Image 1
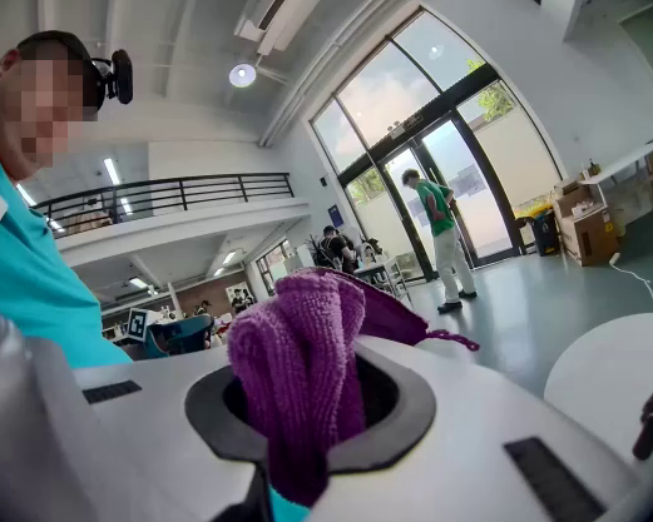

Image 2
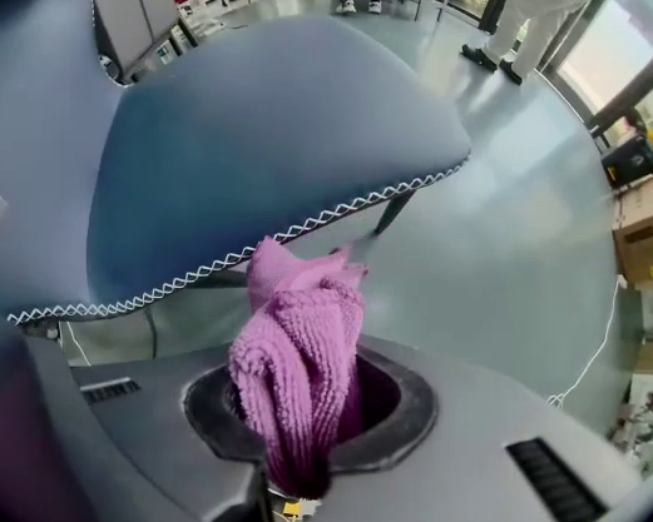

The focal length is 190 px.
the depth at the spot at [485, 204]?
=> 0.57 m
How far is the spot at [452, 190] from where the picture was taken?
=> 0.58 m
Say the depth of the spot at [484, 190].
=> 0.58 m
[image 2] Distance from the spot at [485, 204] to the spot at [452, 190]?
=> 0.15 m
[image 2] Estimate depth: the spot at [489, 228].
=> 0.56 m
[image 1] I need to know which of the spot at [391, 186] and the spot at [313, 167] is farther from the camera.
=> the spot at [313, 167]
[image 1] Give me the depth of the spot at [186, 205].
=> 2.95 m
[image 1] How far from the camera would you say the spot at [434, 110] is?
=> 2.31 m
